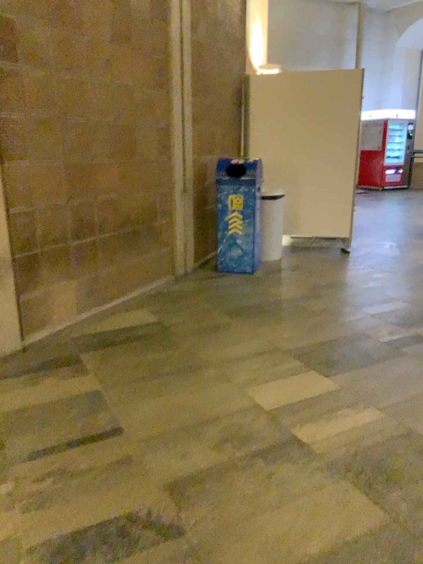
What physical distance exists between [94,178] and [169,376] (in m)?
1.49

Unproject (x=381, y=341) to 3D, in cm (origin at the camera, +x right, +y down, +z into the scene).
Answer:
(104, 40, 286)

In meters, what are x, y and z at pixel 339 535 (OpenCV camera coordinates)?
(0.39, 0.80, 1.44)

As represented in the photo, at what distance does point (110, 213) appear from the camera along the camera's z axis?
335 centimetres

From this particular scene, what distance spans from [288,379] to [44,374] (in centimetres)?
128

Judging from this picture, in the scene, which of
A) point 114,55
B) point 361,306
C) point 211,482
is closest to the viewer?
point 211,482

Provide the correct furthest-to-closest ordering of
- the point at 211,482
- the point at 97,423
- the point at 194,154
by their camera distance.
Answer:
the point at 194,154, the point at 97,423, the point at 211,482

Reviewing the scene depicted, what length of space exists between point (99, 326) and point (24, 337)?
53 cm

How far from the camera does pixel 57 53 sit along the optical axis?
2736mm

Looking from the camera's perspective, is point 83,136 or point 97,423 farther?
point 83,136

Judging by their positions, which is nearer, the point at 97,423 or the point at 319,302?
the point at 97,423

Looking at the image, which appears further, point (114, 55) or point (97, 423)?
point (114, 55)

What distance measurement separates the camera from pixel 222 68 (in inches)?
193

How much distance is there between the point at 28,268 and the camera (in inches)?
108

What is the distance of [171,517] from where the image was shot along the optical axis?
59.8 inches

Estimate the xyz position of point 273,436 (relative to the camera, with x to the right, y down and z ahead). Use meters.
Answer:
(0.26, 0.66, 1.93)

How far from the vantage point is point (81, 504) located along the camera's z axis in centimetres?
157

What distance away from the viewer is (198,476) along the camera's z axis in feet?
5.57

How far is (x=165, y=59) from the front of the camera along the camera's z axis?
3.72m

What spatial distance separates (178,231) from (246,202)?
0.68 meters

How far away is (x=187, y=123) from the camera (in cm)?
412

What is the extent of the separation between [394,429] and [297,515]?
671 mm

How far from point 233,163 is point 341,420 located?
9.51 ft
